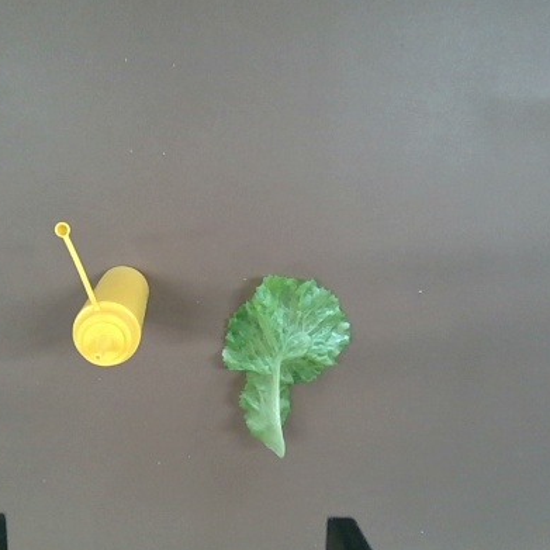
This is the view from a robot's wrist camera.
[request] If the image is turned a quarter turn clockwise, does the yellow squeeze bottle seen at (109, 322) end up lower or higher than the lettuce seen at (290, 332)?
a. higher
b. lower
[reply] a.
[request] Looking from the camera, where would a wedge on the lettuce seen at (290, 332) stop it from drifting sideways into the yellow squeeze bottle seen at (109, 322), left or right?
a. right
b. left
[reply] b.
